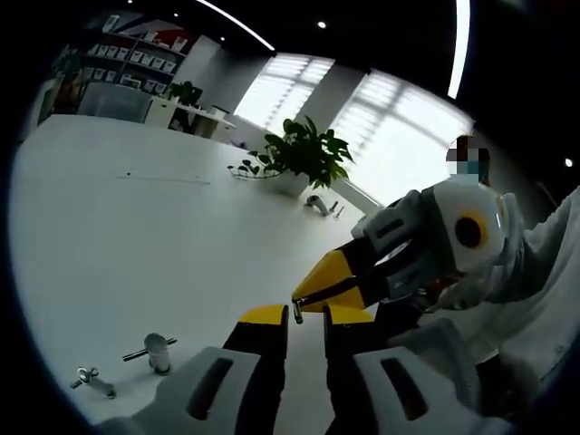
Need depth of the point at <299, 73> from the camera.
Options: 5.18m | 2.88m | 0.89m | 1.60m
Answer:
2.88m
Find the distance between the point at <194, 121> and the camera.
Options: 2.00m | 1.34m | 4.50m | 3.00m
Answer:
3.00m
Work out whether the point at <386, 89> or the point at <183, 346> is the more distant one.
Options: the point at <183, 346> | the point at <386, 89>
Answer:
the point at <386, 89>
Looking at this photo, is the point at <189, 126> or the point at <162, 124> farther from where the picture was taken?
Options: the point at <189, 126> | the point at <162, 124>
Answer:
the point at <189, 126>
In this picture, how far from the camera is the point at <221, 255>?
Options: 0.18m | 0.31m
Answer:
0.31m
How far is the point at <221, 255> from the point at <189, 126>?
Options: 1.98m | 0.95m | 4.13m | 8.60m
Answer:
4.13m
